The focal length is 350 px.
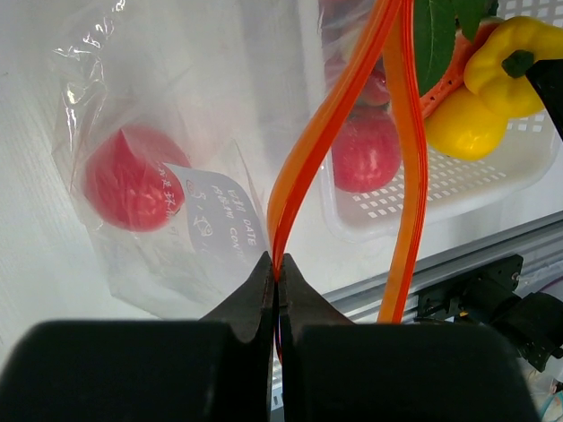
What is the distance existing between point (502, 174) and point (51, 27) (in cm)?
41.9

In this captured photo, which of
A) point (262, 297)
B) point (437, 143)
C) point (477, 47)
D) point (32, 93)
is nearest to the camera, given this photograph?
point (262, 297)

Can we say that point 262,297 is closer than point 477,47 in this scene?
Yes

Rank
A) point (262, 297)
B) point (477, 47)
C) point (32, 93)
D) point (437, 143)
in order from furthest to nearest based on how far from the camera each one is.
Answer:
point (437, 143)
point (477, 47)
point (32, 93)
point (262, 297)

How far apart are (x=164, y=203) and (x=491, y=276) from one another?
19.85 inches

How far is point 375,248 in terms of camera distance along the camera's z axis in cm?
44.9

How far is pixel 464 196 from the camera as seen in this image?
0.331 metres

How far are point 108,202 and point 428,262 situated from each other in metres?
0.420

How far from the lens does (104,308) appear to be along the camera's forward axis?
1.161ft

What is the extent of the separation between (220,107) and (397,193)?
187 millimetres

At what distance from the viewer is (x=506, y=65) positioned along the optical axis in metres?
0.271

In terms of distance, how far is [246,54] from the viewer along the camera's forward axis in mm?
312

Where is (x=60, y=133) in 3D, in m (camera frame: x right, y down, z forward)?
(-0.181, -0.064, 0.285)

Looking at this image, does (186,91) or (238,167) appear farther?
(238,167)

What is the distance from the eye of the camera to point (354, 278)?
1.497 ft

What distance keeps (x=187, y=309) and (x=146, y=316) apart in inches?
1.75

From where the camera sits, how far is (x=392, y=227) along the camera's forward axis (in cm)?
30.9

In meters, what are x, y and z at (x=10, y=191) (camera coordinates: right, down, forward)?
(-0.225, -0.016, 0.288)

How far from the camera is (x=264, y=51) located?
31.6 cm

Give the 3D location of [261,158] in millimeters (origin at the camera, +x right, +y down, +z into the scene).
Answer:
(-20, -53, 352)

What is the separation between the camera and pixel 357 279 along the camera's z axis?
18.06 inches

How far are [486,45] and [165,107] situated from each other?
27.4 cm

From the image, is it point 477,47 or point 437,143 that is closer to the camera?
point 477,47
